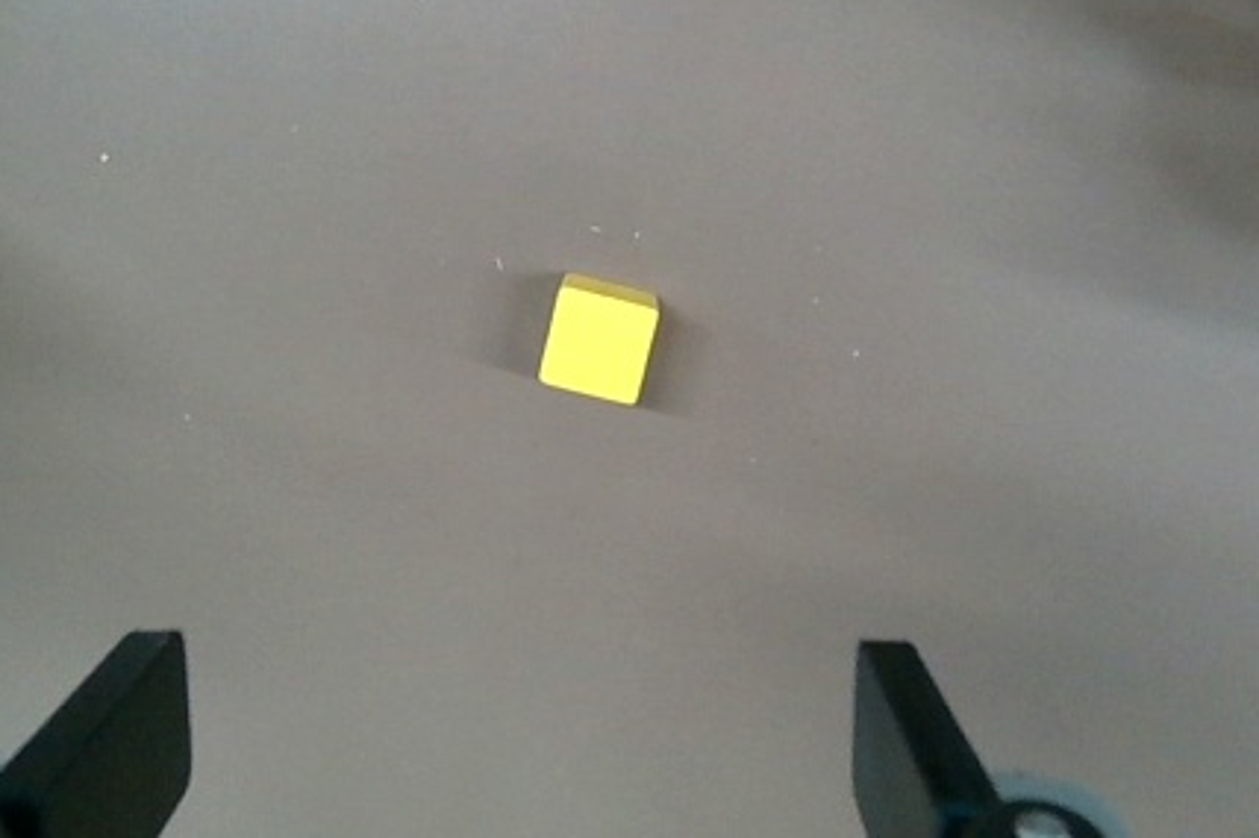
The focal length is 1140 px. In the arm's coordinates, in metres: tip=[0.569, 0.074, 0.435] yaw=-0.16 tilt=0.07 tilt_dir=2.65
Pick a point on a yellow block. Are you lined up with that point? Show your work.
Yellow block: at (604, 324)
Going straight down, the gripper lands at: (631, 302)
Gap right in the image ≈ -0.013 m
Gap up in the image ≈ -0.011 m
Image right, in the arm's axes = (cos(yaw), sin(yaw)) = (cos(-0.16), sin(-0.16)) = (0.987, -0.159)
Image up, in the arm's axes = (-sin(yaw), cos(yaw)) = (0.159, 0.987)
Move = gap right * image right + gap up * image up = -0.013 * (0.987, -0.159) + (-0.011) * (0.159, 0.987) = (-0.015, -0.009) m
Goal = tip + move = (0.569, 0.074) + (-0.015, -0.009) = (0.554, 0.065) m
Distance to move = sqrt((-0.015)^2 + (-0.009)^2) = 0.017 m
Lined up (within 0.02 m)? 0.017 < 0.02, so yes
